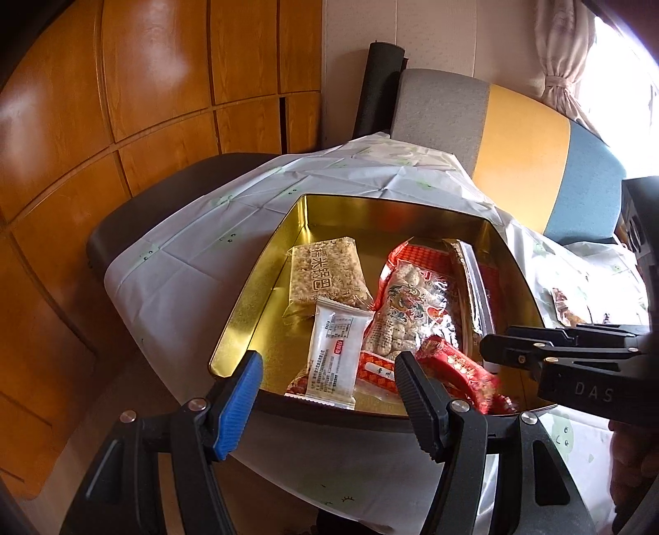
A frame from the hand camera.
[INFO] the spot at (264, 360) distance from lens: 0.215 m
[INFO] the spot at (512, 205) depth: 0.773 m
[INFO] true distance the spot at (512, 205) to the spot at (224, 294): 1.045 m
